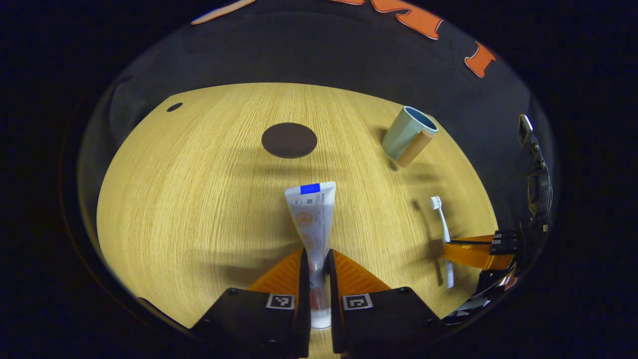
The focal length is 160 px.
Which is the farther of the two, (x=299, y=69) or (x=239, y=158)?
(x=299, y=69)

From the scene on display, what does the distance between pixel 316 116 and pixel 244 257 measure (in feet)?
1.100

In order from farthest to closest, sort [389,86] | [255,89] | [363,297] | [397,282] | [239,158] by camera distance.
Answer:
[389,86] > [255,89] > [239,158] > [397,282] > [363,297]

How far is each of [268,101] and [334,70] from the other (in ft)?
1.125

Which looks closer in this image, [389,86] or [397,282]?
[397,282]

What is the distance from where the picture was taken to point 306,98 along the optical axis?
37.9 cm

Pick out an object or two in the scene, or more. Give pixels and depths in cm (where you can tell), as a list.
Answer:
- white toothpaste tube (313, 214)
- dark round coaster (289, 140)
- wooden desktop (199, 199): 17.3 cm

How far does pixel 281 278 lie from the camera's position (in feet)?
0.276

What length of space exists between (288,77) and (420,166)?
0.572 m

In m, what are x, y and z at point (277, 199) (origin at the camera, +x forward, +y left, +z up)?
(0.202, 0.054, -0.024)

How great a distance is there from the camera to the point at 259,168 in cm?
22.4

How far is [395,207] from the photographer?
0.238m

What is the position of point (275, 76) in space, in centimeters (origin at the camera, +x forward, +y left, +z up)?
(46.1, 16.5, 46.1)

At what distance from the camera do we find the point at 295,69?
449mm

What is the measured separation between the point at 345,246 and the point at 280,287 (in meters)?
0.125

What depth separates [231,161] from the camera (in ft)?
0.714

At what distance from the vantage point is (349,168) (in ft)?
0.861

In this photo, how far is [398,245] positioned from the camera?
0.198 meters
